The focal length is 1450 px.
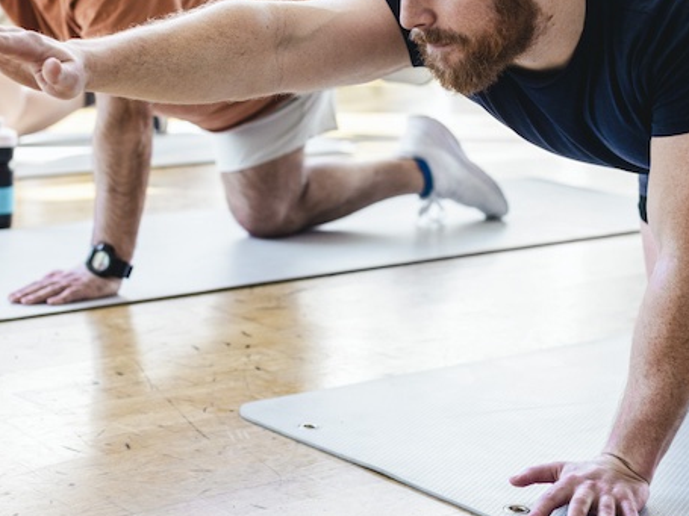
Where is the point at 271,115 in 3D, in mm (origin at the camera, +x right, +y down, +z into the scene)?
(-154, -302, 3068)

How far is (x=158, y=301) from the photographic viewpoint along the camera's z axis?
266 cm

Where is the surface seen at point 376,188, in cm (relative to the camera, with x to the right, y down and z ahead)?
(7, -16, 336)

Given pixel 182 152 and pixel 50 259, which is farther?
pixel 182 152

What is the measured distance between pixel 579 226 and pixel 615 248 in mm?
216

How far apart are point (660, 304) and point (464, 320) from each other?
103cm

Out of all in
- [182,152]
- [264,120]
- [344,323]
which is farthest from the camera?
[182,152]

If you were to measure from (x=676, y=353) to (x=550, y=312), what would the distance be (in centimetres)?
109

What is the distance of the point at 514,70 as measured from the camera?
1726 millimetres

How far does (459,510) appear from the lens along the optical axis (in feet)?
5.61

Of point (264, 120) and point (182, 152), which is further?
point (182, 152)

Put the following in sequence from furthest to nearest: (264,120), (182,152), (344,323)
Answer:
(182,152) → (264,120) → (344,323)

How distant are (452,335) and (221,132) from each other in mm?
840

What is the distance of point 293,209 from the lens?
127 inches

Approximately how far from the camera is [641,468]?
5.49ft

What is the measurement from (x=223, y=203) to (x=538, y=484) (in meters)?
2.02

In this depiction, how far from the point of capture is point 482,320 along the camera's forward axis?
2.64 meters

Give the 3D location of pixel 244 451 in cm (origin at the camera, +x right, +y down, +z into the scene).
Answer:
(-13, 25, 188)

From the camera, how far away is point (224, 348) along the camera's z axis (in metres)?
2.38

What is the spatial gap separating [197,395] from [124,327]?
40 centimetres

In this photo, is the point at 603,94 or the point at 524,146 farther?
the point at 524,146

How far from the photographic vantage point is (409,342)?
246 cm

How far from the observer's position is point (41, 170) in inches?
158
